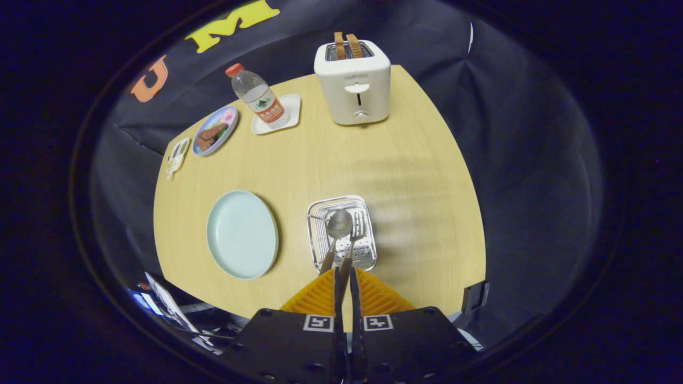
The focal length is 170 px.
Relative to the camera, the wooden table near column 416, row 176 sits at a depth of 11.9 in.
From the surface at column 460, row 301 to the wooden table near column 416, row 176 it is 12.1 in.
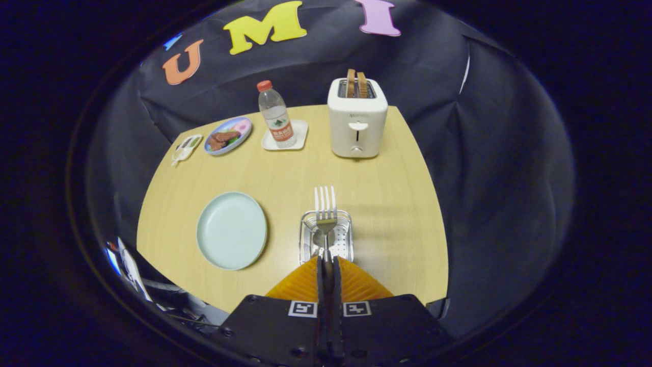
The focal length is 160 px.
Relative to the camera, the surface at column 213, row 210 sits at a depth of 13.2 in.
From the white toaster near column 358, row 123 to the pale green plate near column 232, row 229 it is 15.1 in.
